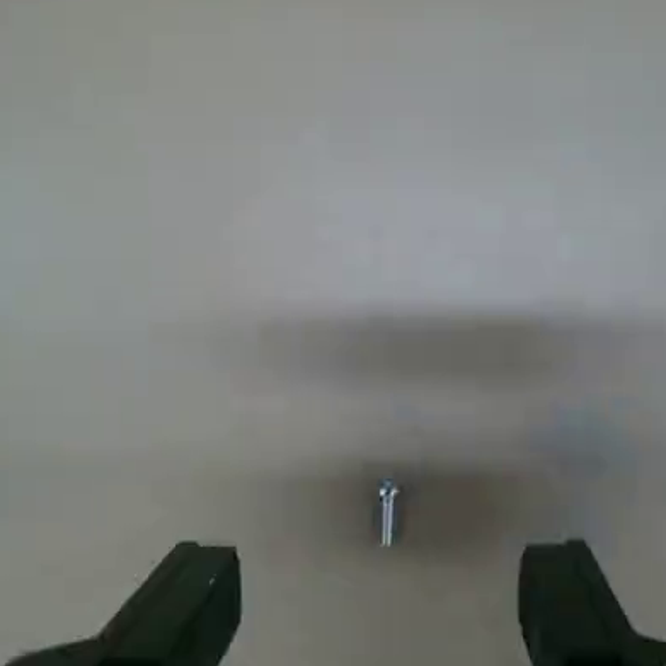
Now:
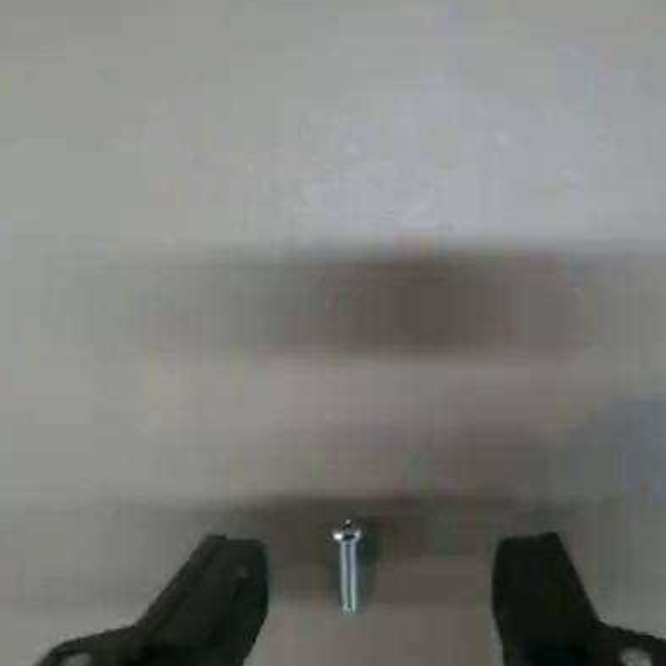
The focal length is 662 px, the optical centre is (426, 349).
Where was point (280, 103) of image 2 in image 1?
[360, 211]
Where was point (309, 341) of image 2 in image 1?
[370, 359]
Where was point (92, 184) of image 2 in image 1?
[240, 255]
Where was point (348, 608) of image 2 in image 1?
[384, 545]
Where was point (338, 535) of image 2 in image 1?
[381, 491]
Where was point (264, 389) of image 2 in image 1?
[339, 389]
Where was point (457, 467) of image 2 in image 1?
[461, 445]
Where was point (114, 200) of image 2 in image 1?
[253, 265]
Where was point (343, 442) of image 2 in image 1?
[388, 425]
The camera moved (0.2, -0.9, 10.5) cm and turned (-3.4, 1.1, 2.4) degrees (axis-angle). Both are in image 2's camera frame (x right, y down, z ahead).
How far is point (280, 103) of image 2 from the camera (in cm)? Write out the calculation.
Same point in image 1: (360, 211)
Lens distortion: small
Without the rotation = (360, 211) rotated by (3.4, -1.1, -2.4) degrees = (339, 172)
Shift in y = 172 - 103 = 69 px
Pixels from centre = 172 - 349 = -177 px
Depth = (focal length * move down - pixels from centre * move ahead) / shift = (662 * (-0.9) - (-177) * 10.5) / 69 = (-595.8 - (-1858.5)) / 69 = 1262.7 / 69 = 18.3 cm
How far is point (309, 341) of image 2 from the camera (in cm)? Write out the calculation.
Same point in image 1: (370, 359)
Lens distortion: small
Without the rotation = (370, 359) rotated by (3.4, -1.1, -2.4) degrees = (357, 322)
Shift in x = 357 - 309 = 48 px
Pixels from centre = 357 - 426 = -69 px
Depth = (focal length * move right - pixels from centre * move ahead) / shift = (662 * 0.2 - (-69) * 10.5) / 48 = (132.4 - (-724.5)) / 48 = 856.9 / 48 = 17.9 cm
